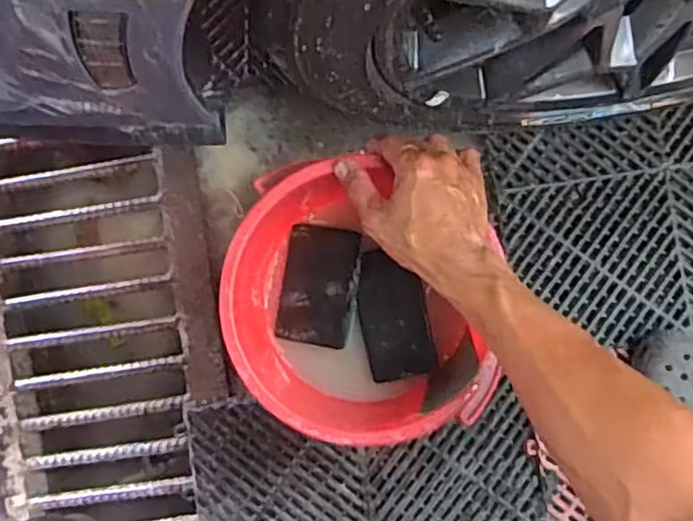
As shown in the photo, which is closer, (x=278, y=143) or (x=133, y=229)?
(x=278, y=143)

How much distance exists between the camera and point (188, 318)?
0.824 meters

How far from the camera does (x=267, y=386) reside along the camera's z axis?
0.607 metres

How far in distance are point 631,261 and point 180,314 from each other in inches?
21.49

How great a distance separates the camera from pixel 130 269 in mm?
924

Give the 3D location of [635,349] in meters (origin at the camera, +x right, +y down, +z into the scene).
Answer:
(0.334, 0.103, 0.773)

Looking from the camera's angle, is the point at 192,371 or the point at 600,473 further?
the point at 192,371

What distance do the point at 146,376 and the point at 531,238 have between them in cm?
57.8

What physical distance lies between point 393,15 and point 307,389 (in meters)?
0.361

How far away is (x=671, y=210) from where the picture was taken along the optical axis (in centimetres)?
79.4

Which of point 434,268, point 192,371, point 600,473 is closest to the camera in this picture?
point 600,473

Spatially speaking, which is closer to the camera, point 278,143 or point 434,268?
point 434,268

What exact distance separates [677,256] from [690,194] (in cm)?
7.6

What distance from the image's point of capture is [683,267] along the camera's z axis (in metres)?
0.790

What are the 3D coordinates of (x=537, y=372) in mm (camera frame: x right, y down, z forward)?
(125, 74, 439)

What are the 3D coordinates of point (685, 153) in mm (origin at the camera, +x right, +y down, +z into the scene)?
(403, -126, 799)

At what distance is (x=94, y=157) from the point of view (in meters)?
0.873

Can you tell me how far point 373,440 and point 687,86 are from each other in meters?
0.495

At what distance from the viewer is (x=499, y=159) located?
2.622ft

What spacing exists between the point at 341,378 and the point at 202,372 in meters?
0.214

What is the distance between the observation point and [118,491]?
0.837 metres

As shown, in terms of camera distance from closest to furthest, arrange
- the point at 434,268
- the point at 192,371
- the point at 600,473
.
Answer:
the point at 600,473 < the point at 434,268 < the point at 192,371

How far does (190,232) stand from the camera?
83.1cm
